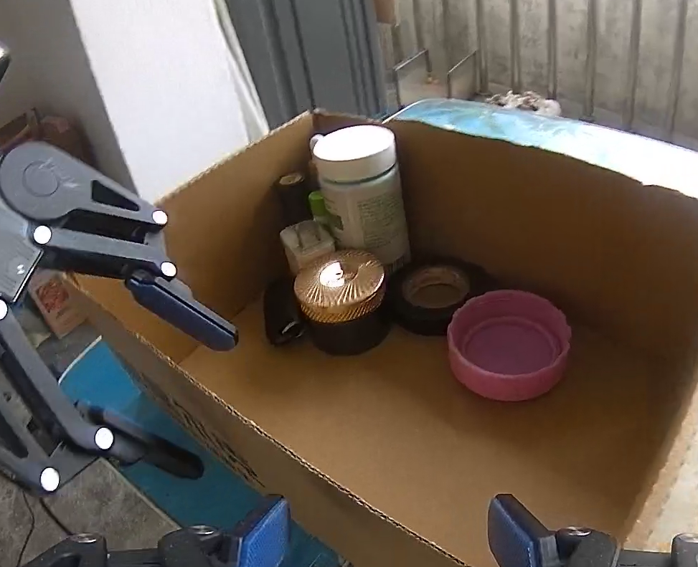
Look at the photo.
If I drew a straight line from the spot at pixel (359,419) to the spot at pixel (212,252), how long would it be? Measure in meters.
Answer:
approximately 0.152 meters
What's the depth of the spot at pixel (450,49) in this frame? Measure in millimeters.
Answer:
approximately 1716 millimeters
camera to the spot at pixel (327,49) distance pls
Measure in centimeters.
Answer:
approximately 123.8 centimeters
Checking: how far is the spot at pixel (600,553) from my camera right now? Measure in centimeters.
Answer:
approximately 7.3 centimeters
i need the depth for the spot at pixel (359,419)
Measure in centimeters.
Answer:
approximately 31.2 centimeters
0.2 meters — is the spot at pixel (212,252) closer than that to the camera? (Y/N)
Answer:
N
